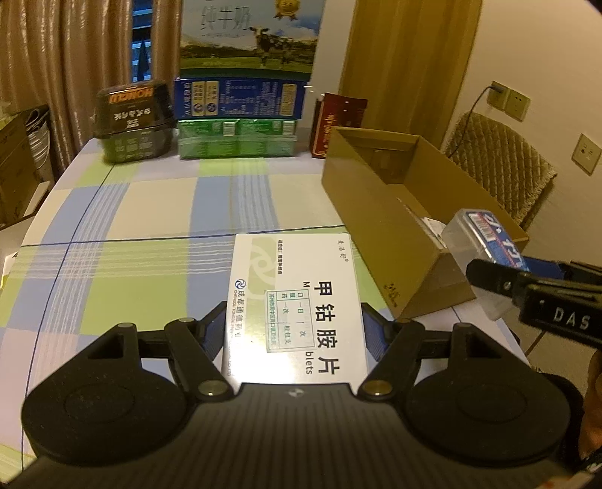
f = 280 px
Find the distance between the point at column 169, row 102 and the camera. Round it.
~20 in
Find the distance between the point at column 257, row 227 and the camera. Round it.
~18 in
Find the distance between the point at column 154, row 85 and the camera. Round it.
~18 in
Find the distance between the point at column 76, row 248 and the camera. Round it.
~14 in
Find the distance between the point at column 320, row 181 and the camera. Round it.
~23 in
